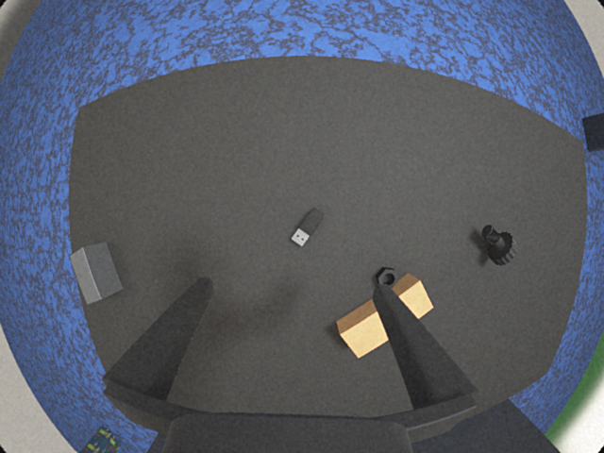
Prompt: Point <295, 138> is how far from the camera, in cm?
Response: 20.6 centimeters

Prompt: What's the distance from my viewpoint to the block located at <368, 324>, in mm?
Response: 193 millimeters

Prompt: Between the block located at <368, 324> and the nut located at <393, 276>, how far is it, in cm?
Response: 5.2 centimeters

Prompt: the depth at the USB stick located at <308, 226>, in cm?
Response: 20.4 centimeters

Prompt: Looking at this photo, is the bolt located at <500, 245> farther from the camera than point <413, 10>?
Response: no

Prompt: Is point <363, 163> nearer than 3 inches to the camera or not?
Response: no

